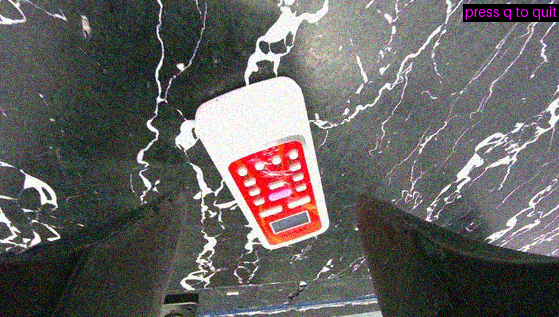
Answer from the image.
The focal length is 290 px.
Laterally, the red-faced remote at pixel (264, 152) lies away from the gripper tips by 3 mm left.
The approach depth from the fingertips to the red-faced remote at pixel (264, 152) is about 17 mm.
